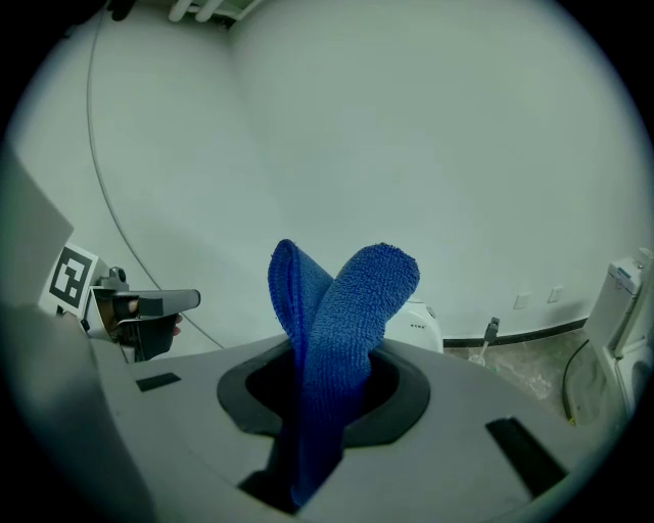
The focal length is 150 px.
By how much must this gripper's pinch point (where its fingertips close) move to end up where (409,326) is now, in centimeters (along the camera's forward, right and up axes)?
(34.5, 27.9, -17.1)

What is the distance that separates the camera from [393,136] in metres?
0.479

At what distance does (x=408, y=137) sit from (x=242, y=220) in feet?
2.674

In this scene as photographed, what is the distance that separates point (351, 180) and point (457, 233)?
1.680ft

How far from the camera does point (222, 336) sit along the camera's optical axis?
1.831ft

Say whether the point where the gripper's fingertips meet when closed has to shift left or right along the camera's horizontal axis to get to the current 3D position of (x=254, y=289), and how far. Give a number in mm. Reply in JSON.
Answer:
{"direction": "left", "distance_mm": 358}

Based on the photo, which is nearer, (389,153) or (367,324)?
(367,324)

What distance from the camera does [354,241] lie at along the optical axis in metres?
0.768

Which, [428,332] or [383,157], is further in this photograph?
[383,157]

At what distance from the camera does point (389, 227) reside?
659 millimetres

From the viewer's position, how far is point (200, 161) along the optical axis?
0.509 m

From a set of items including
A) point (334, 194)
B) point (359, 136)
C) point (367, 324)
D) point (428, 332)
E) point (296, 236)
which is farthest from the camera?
point (296, 236)

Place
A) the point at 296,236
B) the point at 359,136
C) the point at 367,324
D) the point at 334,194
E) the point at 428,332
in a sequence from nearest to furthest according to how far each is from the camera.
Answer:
1. the point at 367,324
2. the point at 428,332
3. the point at 359,136
4. the point at 334,194
5. the point at 296,236

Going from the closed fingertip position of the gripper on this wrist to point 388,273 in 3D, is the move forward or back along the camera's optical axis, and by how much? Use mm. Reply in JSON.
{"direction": "back", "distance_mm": 33}

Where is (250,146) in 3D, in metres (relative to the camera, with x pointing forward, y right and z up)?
(0.750, -0.453, 0.669)

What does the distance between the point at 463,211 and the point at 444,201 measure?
0.092 m

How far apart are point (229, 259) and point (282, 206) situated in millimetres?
417

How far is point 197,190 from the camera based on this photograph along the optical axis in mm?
511

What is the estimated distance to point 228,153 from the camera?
0.629 meters

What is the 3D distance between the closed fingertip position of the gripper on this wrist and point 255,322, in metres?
0.749

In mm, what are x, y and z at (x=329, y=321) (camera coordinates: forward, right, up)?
(68, 1, -29)

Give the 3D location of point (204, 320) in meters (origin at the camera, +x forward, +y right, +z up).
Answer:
(0.513, -0.500, -0.254)

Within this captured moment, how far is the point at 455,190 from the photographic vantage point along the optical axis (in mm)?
467

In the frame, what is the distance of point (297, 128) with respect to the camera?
0.612 meters

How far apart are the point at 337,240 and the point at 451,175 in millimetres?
589

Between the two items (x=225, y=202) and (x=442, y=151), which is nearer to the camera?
(x=442, y=151)

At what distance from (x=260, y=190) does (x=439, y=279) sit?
105.5 cm
